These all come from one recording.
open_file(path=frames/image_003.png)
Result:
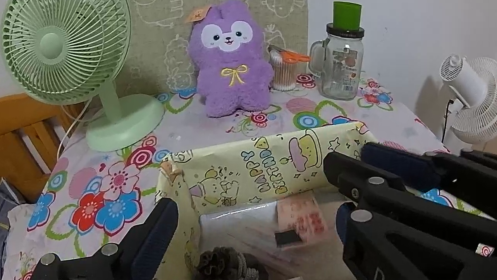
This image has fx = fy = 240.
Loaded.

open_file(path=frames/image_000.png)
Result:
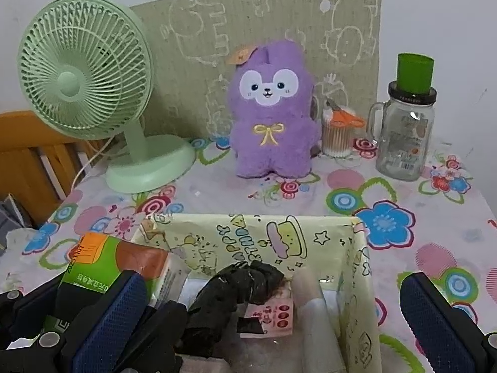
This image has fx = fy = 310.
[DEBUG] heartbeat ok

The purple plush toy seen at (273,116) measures 5.1 in across.
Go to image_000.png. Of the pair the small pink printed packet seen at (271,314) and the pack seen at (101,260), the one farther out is the small pink printed packet.
